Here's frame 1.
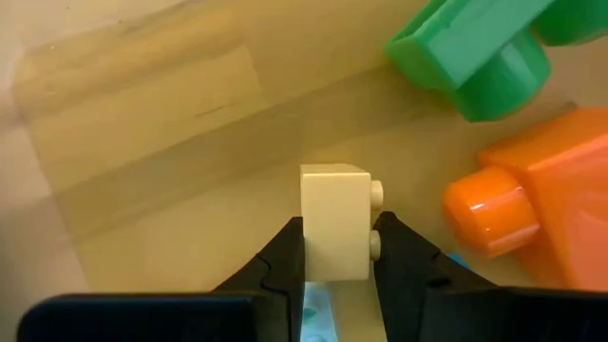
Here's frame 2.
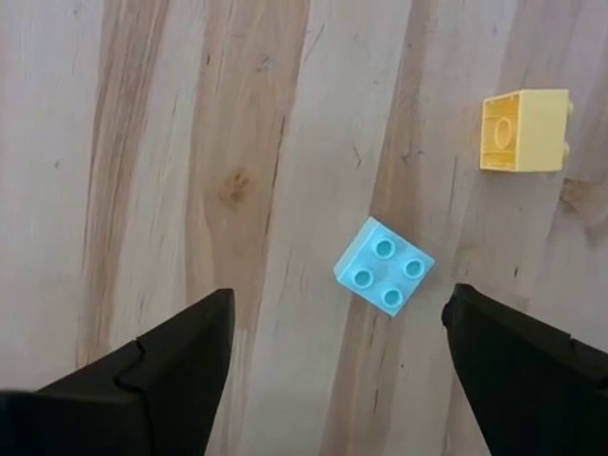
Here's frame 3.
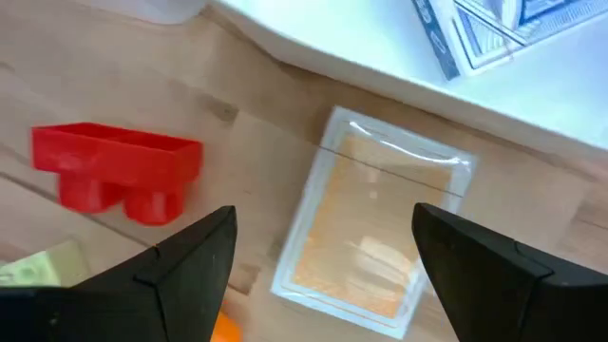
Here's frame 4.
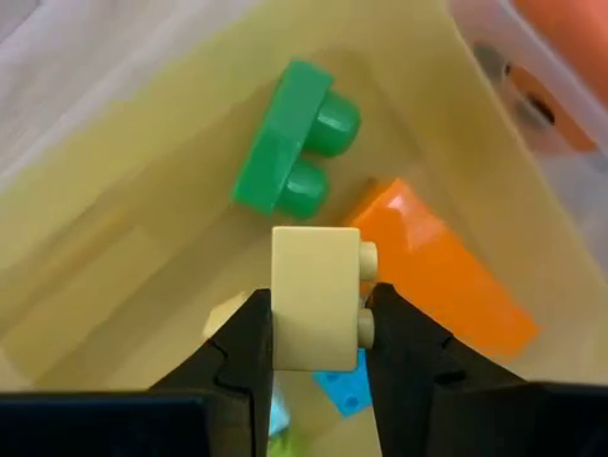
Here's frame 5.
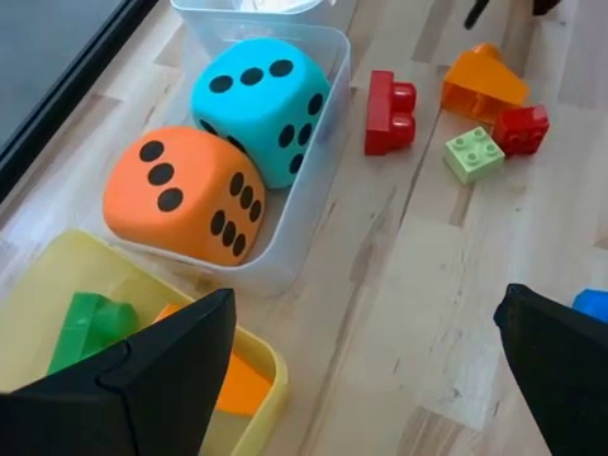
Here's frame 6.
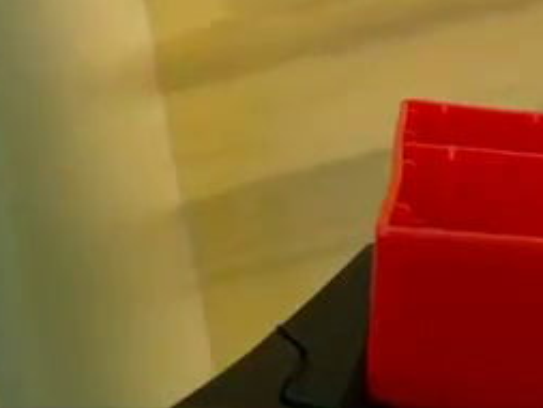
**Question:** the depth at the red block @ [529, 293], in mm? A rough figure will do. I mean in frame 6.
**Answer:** Looks like 67 mm.

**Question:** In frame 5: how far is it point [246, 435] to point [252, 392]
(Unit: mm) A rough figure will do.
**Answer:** 39 mm

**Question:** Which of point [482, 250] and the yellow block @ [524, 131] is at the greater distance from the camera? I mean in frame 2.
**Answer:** My answer is point [482, 250].

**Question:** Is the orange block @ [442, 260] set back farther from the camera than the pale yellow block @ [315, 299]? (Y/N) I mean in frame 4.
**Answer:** Y

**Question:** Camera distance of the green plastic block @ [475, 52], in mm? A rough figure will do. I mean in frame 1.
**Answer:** It's roughly 75 mm from the lens.

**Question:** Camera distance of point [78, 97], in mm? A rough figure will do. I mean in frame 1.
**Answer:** The depth is 119 mm.

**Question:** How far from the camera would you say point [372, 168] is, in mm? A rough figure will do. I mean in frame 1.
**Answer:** Somewhere near 115 mm.

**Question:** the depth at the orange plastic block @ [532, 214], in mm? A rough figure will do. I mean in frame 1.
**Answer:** 87 mm or so.

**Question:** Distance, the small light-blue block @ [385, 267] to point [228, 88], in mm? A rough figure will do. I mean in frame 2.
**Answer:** Straight line: 105 mm.

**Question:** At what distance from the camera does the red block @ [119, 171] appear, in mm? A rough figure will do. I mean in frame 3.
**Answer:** 128 mm, roughly.

